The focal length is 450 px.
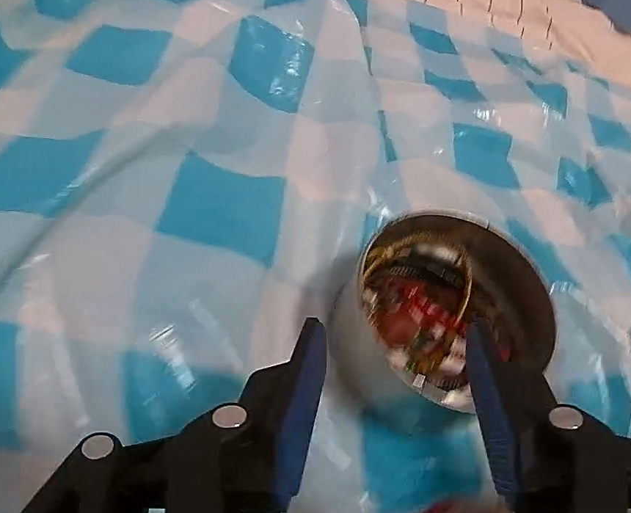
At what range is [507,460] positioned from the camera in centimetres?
7.4

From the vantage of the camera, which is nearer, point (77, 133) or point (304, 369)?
point (304, 369)

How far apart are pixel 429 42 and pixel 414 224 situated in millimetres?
330

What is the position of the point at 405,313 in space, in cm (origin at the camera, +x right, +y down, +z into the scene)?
(4.2, 2.7, 21.2)

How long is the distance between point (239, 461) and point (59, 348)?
122 millimetres

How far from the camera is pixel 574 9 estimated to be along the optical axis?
0.635m

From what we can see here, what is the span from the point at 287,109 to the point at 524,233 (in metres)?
0.165

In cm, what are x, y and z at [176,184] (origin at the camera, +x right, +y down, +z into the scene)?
(-6.7, -3.3, 20.6)

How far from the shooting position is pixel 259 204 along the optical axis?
0.220m

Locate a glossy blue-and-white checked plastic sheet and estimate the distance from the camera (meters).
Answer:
[117, 150], 0.184 meters

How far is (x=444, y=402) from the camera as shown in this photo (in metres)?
0.158

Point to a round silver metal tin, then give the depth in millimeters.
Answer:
(429,392), 158 millimeters

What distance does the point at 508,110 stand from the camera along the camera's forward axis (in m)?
0.355

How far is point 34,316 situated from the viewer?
0.162 m

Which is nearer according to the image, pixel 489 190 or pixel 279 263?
pixel 279 263

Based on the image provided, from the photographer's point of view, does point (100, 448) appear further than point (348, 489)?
No

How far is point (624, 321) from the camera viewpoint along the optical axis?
0.785ft

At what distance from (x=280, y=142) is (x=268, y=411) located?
7.27 inches

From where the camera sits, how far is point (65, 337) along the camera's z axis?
0.162 metres
